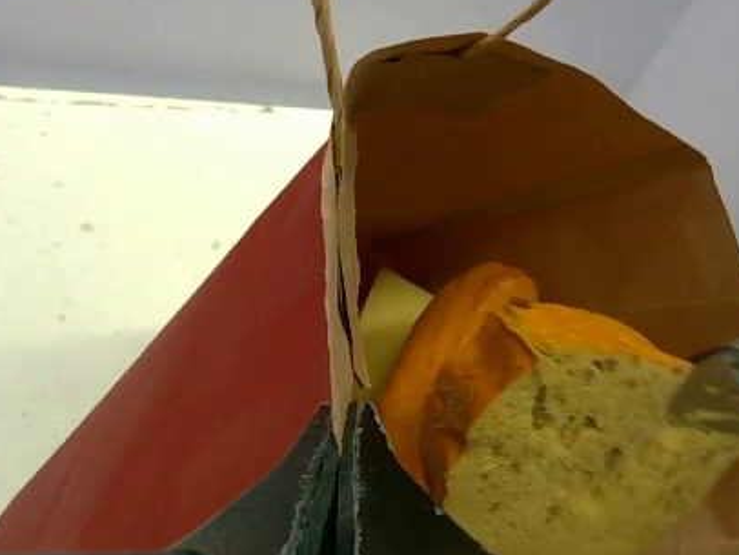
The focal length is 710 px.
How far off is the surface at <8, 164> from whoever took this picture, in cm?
51.9cm.
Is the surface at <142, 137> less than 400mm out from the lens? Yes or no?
No.
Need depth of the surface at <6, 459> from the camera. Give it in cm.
37.4cm.
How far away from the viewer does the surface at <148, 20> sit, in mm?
612mm.
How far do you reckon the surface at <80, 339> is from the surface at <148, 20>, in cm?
30.7cm.
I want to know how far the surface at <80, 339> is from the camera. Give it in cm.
44.0cm.
